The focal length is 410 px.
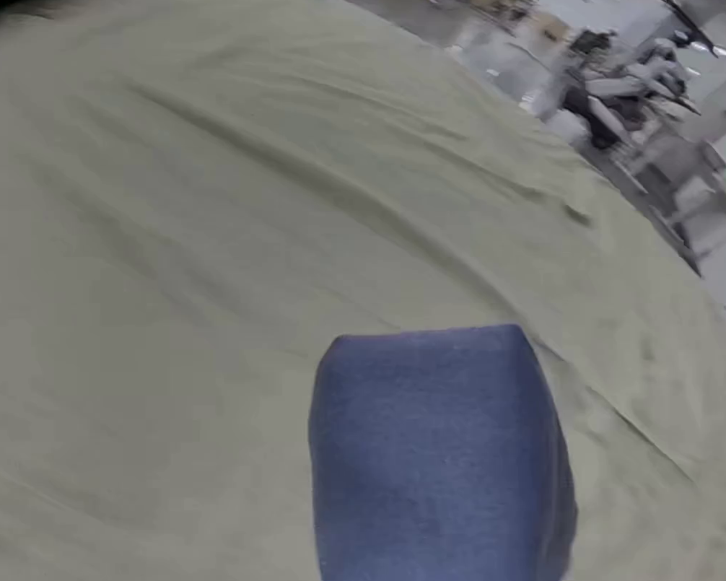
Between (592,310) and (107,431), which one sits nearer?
(107,431)

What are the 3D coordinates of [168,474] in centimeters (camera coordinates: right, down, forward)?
(-9.6, 7.9, 16.9)

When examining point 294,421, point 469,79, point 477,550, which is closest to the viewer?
point 477,550

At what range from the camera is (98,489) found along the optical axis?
0.499 ft

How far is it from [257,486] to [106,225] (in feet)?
0.63

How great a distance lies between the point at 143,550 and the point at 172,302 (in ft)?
0.44

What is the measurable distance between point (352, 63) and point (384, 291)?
0.43 m

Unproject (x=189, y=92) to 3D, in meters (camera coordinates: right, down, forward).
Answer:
(-0.175, -0.202, 0.369)

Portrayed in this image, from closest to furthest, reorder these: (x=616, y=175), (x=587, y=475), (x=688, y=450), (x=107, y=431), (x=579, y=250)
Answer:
(x=107, y=431) < (x=587, y=475) < (x=688, y=450) < (x=579, y=250) < (x=616, y=175)

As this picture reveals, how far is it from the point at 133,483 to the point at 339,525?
0.14 m

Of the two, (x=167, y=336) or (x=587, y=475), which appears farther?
(x=587, y=475)

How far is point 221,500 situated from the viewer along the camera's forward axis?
170mm

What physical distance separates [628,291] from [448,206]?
0.30 m

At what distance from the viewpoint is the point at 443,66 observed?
2.465 feet

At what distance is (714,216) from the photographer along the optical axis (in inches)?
120.62

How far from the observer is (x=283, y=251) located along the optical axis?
11.17 inches

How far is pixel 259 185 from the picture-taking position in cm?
31.8

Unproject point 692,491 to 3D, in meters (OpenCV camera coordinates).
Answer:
(0.359, 0.204, 0.308)

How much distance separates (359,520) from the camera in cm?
6.6

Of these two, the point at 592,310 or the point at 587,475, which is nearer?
the point at 587,475

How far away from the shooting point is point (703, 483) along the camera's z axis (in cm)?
32.4

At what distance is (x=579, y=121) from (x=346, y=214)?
10.547 feet

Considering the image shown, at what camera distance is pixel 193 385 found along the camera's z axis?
20.2 cm
